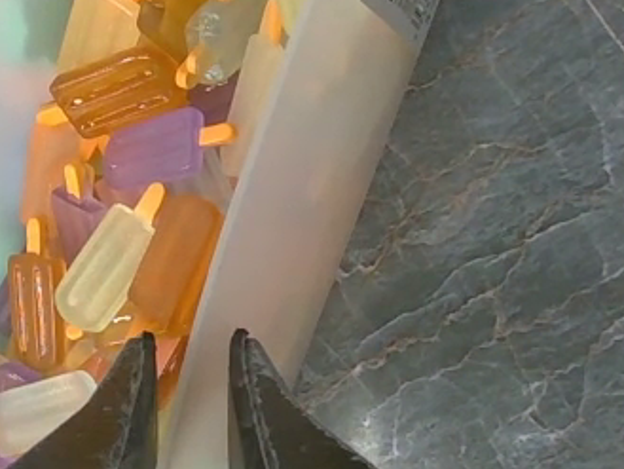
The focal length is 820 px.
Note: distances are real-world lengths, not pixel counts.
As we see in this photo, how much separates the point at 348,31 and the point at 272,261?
0.04 meters

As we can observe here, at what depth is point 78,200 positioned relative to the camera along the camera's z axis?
173 millimetres

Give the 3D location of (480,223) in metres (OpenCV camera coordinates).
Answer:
(0.034, -0.002, 0.175)

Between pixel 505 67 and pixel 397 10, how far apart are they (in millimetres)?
30

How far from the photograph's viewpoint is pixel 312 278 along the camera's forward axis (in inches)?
6.69

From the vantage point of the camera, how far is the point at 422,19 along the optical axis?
0.17 metres

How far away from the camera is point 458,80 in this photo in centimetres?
17.7

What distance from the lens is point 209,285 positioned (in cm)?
13.9

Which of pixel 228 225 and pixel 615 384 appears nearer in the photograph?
pixel 228 225

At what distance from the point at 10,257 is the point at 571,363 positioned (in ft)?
0.40

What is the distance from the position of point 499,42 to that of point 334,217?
0.161ft

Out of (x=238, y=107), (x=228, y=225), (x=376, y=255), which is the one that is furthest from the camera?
(x=376, y=255)

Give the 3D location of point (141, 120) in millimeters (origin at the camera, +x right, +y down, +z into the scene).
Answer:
(-36, -23, 167)

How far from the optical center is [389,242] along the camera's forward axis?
7.14 inches

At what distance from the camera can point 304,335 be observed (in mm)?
179

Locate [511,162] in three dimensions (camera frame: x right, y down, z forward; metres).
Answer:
(0.040, -0.014, 0.173)

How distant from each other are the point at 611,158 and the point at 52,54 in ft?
0.38

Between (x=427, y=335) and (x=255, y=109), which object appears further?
(x=427, y=335)

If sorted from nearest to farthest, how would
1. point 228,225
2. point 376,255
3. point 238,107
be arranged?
point 228,225 → point 238,107 → point 376,255

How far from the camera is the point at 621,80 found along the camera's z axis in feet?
0.55

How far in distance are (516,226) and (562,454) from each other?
0.151ft

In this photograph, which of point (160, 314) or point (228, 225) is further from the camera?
point (160, 314)

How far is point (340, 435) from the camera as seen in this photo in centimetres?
18.4
